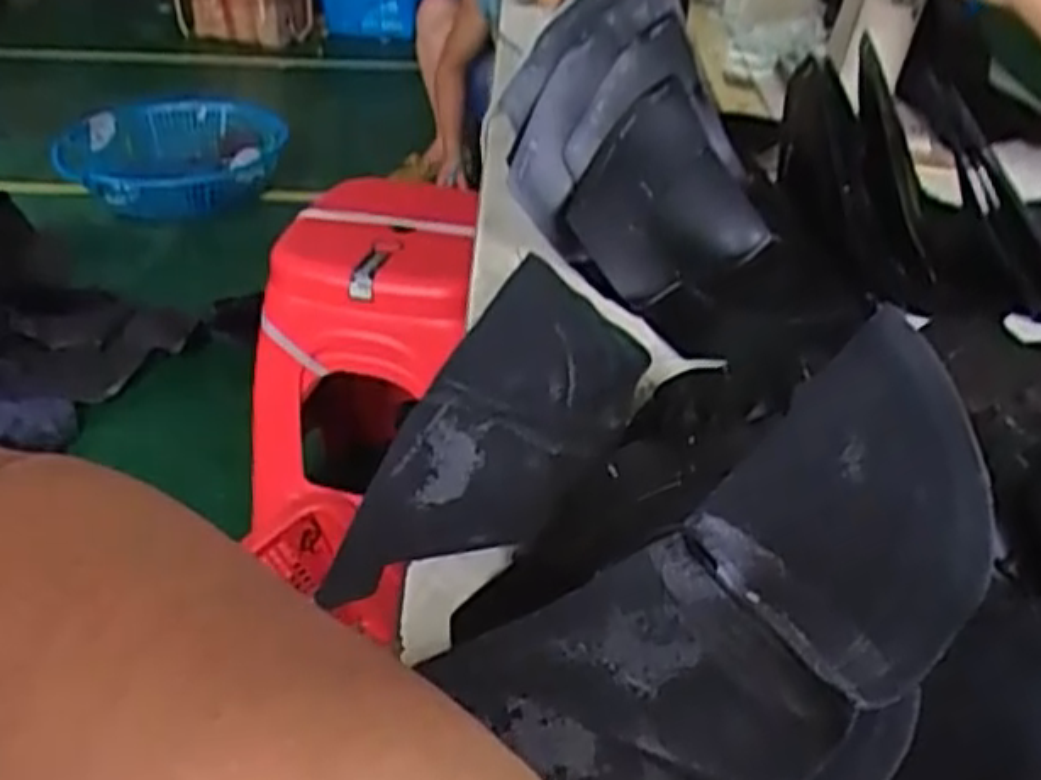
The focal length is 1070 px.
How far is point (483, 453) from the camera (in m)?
0.568
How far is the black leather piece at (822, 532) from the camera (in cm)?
43.8
